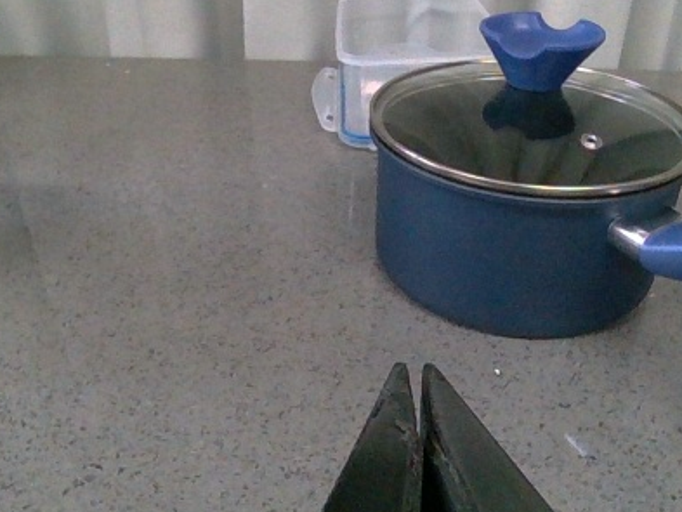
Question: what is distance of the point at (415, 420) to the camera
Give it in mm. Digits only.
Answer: 88

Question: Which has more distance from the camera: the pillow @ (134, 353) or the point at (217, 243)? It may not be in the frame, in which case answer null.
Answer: null

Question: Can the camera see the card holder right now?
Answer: Nope

